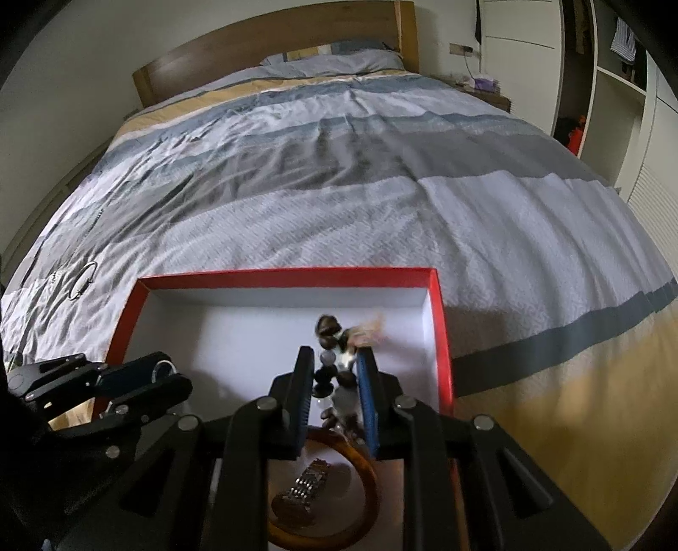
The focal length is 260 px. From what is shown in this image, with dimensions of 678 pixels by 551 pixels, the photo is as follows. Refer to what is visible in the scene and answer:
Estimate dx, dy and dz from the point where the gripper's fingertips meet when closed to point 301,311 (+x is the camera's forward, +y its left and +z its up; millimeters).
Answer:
(32, 22, 20)

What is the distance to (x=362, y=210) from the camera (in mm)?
212

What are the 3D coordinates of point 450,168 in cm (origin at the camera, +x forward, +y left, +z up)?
(24.6, -12.6, 12.9)

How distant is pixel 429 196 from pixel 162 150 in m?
0.728

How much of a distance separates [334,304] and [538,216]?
202 mm

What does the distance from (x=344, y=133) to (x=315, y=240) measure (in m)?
0.244

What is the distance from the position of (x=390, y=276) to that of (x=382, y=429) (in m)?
0.080

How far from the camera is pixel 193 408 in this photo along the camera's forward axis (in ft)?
0.436

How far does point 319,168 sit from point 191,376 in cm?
24.2

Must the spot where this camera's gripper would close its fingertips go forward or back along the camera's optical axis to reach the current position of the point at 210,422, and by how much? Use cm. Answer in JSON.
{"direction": "back", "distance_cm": 5.9}

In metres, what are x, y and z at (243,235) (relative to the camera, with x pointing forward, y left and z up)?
(0.218, 0.081, 0.045)

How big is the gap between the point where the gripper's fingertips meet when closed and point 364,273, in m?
0.045

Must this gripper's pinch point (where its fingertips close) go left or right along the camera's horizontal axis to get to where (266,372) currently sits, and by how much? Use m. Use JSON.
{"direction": "left", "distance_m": 0.041}

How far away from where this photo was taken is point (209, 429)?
2.68 inches

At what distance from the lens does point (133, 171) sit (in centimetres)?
48.2

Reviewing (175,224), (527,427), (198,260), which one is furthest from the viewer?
(175,224)

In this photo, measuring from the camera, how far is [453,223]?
0.191 metres

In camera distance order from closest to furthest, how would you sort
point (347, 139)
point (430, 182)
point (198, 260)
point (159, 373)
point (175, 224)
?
1. point (159, 373)
2. point (198, 260)
3. point (430, 182)
4. point (175, 224)
5. point (347, 139)

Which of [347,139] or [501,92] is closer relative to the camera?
[347,139]

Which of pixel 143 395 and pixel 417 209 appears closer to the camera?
pixel 143 395

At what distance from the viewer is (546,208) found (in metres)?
0.185

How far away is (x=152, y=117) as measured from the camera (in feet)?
2.969

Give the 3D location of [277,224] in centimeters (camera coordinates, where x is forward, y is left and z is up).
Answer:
(21.7, 5.0, 5.3)

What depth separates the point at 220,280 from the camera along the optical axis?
0.152 m

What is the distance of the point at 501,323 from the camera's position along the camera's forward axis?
135 millimetres

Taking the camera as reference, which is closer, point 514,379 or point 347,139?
point 514,379

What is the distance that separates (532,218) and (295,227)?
212mm
